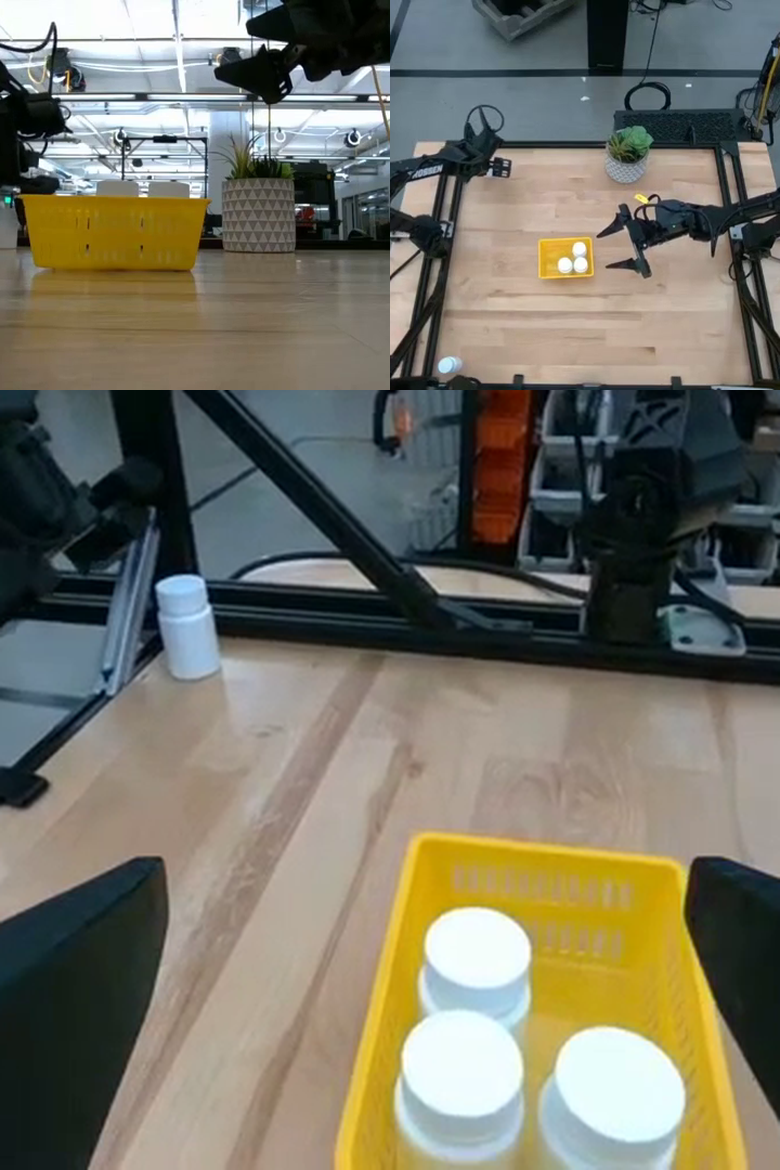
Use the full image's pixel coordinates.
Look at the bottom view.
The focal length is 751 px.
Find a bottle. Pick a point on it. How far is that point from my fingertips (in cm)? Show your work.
Where the fingertips would meet: pixel (422, 885), depth: about 10.9 cm
Bottle: pixel (188, 628), depth: about 55.0 cm
Ahead = object depth - fingertip depth = 55.0 - 10.9 = 44.1 cm
Right of the fingertips: about -13.0 cm
Down from the fingertips: about -11.4 cm
Distance = sqrt(ahead^2 + right^2 + down^2) = sqrt(44.1^2 + (-13.0)^2 + (-11.4)^2) = 47.4 cm
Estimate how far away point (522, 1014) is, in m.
0.252
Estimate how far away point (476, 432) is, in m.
2.391
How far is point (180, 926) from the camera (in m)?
0.364
